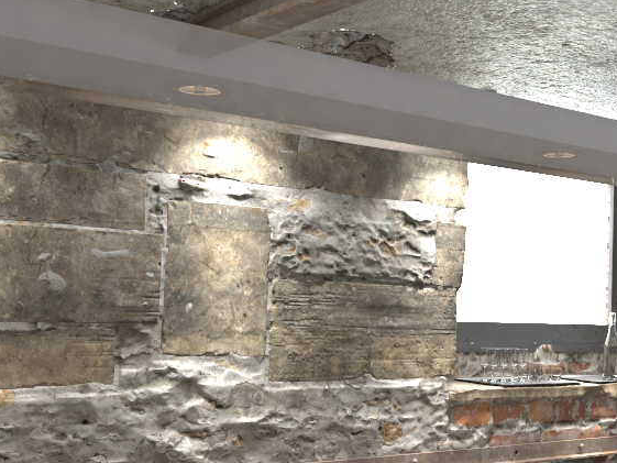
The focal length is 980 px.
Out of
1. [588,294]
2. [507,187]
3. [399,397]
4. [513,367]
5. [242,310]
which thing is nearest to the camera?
[242,310]

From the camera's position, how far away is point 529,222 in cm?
440

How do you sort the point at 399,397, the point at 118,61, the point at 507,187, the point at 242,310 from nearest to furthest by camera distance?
the point at 118,61 < the point at 242,310 < the point at 399,397 < the point at 507,187

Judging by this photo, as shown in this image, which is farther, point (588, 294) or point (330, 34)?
point (588, 294)

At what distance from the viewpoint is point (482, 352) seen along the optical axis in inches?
152

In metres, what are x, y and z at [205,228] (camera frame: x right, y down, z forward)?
(-0.32, -0.01, 3.04)

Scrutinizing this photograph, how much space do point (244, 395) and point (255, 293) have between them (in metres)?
0.32

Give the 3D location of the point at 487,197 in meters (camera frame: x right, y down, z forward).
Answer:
(0.79, -0.15, 4.26)

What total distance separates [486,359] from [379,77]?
2.55m

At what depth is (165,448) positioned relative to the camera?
2.92 metres

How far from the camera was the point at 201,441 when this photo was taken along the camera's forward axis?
3.00 meters

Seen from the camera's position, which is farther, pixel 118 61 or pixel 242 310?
pixel 242 310

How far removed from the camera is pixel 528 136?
1679 millimetres

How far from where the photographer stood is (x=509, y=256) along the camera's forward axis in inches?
170

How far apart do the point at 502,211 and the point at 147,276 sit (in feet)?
6.34

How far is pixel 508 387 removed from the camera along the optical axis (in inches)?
147

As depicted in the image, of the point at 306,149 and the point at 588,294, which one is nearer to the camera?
the point at 306,149

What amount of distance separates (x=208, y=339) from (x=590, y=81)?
1527mm

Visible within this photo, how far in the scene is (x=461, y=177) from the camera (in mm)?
3648

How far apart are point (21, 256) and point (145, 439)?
64 centimetres

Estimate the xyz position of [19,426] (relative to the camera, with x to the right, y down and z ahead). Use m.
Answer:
(-0.78, 0.53, 2.70)

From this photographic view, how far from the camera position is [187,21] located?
2.78 metres

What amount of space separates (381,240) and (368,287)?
0.17m
